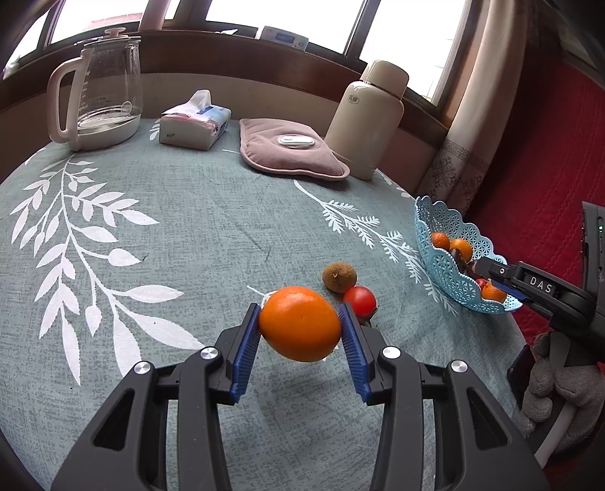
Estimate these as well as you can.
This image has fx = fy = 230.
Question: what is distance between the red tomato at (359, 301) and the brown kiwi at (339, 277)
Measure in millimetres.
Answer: Approximately 26 mm.

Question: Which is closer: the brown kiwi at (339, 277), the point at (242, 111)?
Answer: The brown kiwi at (339, 277).

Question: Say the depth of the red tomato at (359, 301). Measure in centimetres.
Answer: Approximately 16.6 cm.

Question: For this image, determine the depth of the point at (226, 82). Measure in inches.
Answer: Approximately 17.4 in.

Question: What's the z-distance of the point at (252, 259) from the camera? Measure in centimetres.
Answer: Approximately 19.1 cm.

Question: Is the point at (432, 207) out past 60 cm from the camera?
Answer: No.

